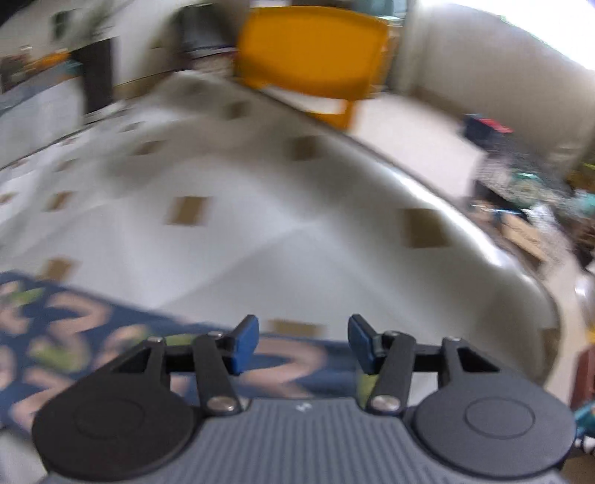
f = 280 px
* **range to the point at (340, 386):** 17.7 cm
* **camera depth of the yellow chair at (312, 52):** 38.7 cm
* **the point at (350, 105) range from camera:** 40.5 cm
